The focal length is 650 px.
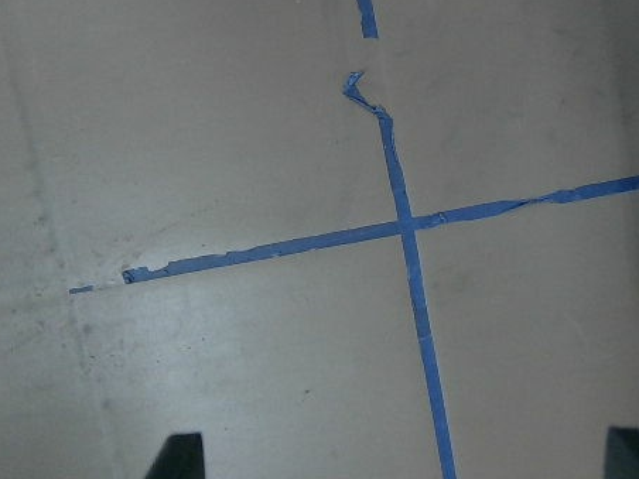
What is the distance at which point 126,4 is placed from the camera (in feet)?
1.487

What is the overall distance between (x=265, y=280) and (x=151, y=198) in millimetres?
101

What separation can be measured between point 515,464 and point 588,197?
209 mm

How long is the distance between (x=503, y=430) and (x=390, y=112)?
0.828 feet

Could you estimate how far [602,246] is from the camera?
18.23 inches

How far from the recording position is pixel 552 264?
46.8 centimetres

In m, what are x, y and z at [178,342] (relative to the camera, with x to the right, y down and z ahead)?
(-0.104, 0.076, 0.496)

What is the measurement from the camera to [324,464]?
507 millimetres

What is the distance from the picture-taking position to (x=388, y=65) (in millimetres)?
450

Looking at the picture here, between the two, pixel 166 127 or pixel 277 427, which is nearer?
pixel 166 127

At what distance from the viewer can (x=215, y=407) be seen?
0.503 meters

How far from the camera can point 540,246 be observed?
1.529 ft

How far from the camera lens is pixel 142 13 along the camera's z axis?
45.4cm

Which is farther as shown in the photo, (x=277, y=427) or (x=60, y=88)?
(x=277, y=427)

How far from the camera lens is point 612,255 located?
0.464 metres

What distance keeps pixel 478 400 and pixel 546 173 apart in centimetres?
17.6

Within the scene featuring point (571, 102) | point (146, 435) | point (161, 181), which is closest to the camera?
point (571, 102)

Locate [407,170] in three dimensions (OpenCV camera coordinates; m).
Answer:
(0.063, -0.049, 0.462)

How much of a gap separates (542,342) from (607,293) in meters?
0.060

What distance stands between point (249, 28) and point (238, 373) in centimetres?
25.1

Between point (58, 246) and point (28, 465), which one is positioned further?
point (28, 465)

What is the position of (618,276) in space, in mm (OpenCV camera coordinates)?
(218, 27, 466)

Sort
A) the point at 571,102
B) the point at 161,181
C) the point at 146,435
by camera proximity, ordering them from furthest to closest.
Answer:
the point at 146,435
the point at 161,181
the point at 571,102
